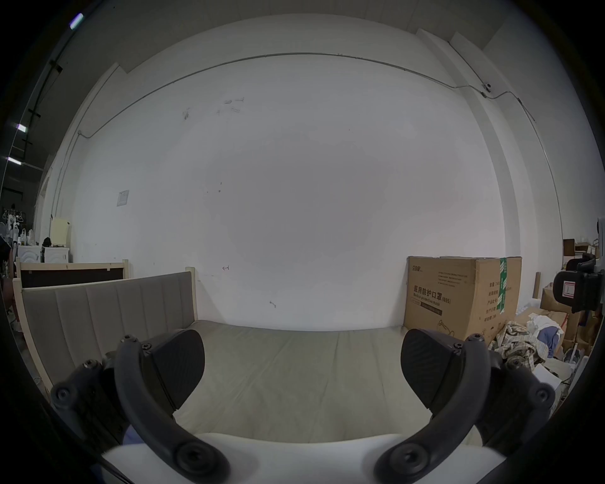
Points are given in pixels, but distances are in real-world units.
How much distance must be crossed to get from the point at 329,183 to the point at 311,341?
100.6 cm

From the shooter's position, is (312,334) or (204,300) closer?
(312,334)

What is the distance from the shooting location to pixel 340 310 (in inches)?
43.54

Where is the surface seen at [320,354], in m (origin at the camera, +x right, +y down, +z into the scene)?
(0.088, 0.563, 0.787)

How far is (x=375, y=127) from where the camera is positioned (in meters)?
1.16

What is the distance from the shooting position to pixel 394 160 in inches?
44.98

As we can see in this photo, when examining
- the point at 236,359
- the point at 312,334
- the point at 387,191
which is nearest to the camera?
the point at 236,359

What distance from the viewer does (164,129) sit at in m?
1.25

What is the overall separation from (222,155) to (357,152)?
101.9cm

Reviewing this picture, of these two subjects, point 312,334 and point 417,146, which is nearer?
point 312,334

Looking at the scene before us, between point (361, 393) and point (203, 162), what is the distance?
1.73 m

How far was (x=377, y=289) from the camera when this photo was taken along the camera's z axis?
110.5 centimetres

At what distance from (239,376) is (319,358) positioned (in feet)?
1.25

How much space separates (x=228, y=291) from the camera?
44.90 inches

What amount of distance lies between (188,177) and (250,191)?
588 mm

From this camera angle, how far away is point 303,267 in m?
1.13

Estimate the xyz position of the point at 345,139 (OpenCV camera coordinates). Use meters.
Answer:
(0.318, -0.769, 1.167)

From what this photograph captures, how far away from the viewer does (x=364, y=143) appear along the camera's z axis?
1160 mm

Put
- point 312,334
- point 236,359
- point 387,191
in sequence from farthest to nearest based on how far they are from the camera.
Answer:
point 387,191, point 312,334, point 236,359

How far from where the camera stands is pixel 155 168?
122.2 cm

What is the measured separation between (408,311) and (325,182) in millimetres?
1069

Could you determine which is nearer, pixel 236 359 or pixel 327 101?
pixel 236 359

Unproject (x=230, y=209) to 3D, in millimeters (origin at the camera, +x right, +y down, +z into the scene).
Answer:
(-510, -234, 1172)
